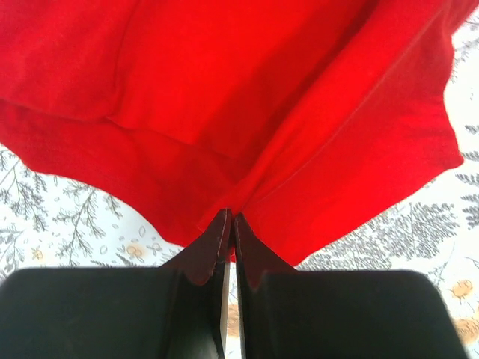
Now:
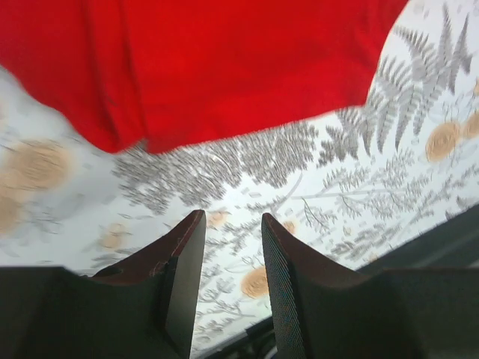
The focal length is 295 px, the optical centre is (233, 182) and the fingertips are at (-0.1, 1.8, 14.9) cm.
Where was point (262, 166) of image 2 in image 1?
[407, 247]
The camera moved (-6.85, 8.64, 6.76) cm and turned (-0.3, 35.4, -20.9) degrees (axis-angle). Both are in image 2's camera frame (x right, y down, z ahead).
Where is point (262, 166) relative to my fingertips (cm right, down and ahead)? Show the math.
In image 1: (407, 247)
Lens distortion: small
Corrected for the turn = (407, 247) rotated by (0.3, -35.4, 20.9) degrees = (182, 258)
Shift in y = 258 - 166 = 92 px
Pixels from centre = 258 - 182 = 76 px
Depth = (focal length · move down - pixels from centre · move ahead) / shift = (295 · 8.64 - 76 · 6.76) / 92 = (2548.8 - 513.76) / 92 = 2035.04 / 92 = 22.1 cm
Right of the camera = (x - centre x) · depth / focal length = (262 - 233) · 22.1 / 295 = 2.2 cm
Down from the camera = (y - centre y) · depth / focal length = (166 - 182) · 22.1 / 295 = -1.2 cm
From the fingertips = (right, down, depth) - fingertips = (2.2, -1.2, 22.1) - (-0.1, 1.8, 14.9) = (2.3, -3.0, 7.2) cm
If I closed now, would that point be between the fingertips? no
